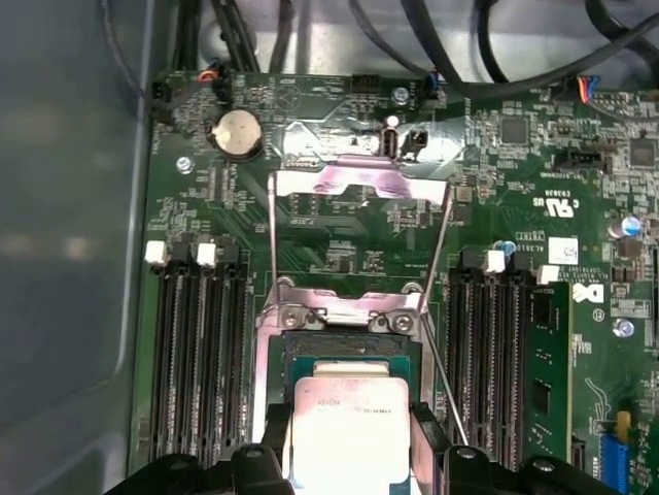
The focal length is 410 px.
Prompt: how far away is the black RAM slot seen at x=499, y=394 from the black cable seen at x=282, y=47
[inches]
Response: 7.4

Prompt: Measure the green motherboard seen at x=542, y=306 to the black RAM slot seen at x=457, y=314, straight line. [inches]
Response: 1.3

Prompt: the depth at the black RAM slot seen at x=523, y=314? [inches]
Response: 6.7

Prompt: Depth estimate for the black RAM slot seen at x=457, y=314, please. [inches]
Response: 6.9

